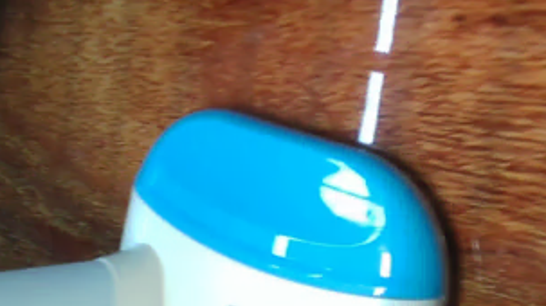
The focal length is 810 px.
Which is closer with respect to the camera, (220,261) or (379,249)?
(379,249)

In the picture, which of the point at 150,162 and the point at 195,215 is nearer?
the point at 195,215

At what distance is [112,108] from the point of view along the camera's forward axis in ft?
1.37

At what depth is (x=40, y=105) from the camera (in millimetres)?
454

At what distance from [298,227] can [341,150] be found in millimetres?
33

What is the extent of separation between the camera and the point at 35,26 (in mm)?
458

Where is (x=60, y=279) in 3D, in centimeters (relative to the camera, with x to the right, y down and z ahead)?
(-8.1, 4.9, 31.3)

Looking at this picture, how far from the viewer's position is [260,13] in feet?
1.17

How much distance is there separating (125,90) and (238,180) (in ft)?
0.37

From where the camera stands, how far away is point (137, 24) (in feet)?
1.33

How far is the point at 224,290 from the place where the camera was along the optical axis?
1.045 feet

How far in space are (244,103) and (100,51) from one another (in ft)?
0.34

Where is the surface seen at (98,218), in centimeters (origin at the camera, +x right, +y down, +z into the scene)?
(-9.0, 3.4, 42.2)

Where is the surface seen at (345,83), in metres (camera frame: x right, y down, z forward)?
(0.029, -0.028, 0.327)

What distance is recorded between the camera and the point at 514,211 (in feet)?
0.92

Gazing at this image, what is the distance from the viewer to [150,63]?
0.40 meters

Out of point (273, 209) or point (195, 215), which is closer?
point (273, 209)

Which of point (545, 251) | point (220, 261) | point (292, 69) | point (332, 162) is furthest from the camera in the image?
point (292, 69)

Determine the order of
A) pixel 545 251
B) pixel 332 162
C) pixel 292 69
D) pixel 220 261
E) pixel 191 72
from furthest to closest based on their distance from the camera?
1. pixel 191 72
2. pixel 292 69
3. pixel 220 261
4. pixel 332 162
5. pixel 545 251

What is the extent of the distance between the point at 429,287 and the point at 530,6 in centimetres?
10.2

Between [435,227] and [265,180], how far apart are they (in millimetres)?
69

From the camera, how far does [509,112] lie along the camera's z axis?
28.3 cm

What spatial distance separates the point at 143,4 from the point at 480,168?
0.19m
